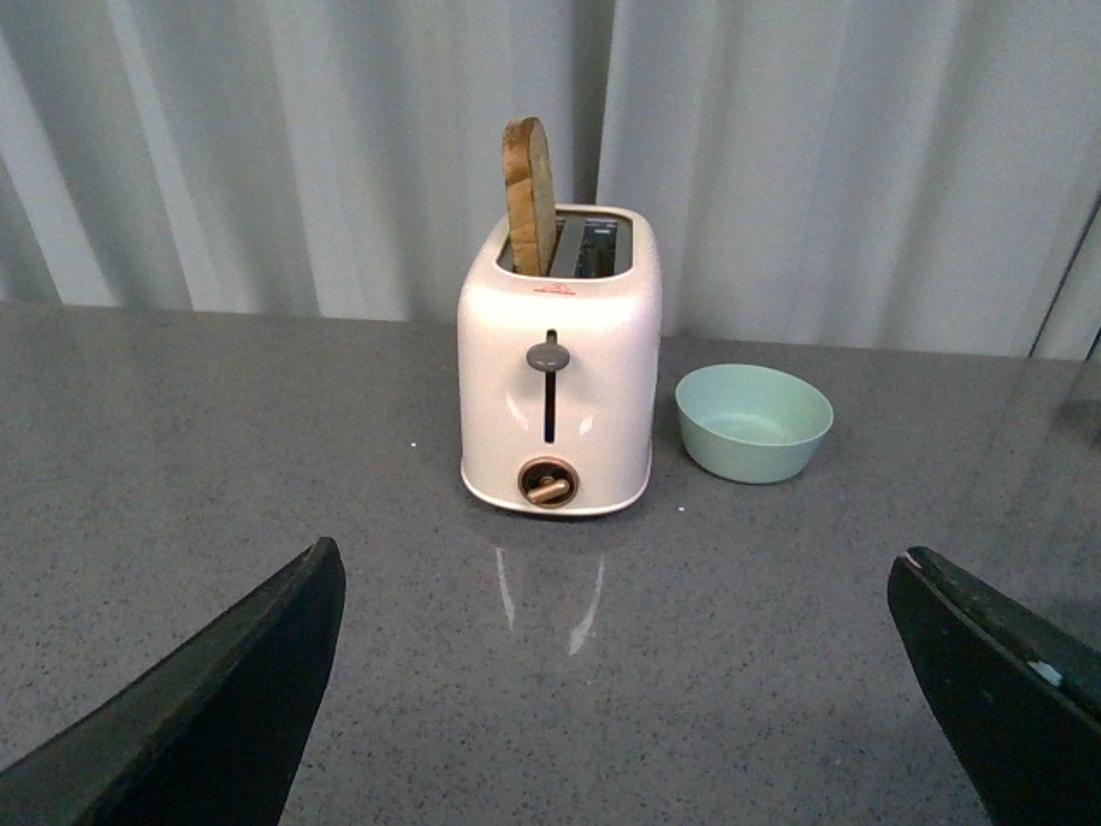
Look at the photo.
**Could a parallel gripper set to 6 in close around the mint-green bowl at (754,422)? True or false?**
True.

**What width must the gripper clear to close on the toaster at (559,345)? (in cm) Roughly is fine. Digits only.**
12

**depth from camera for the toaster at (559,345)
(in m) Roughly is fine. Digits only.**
0.39

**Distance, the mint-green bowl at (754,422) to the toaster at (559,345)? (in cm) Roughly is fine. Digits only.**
26

